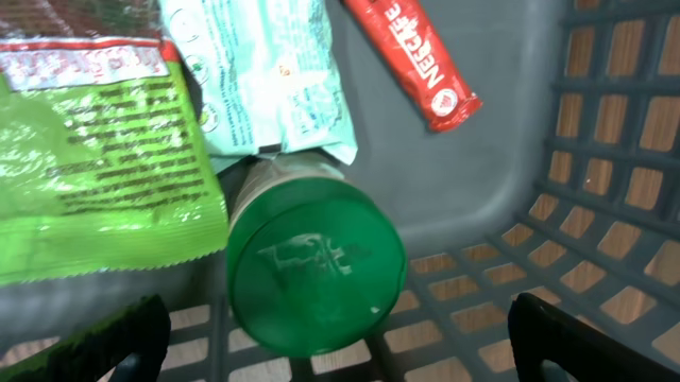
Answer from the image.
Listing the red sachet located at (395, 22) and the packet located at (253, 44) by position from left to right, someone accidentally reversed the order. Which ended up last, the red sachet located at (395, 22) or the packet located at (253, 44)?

the packet

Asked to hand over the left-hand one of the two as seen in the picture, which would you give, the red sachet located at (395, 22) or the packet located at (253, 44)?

the packet

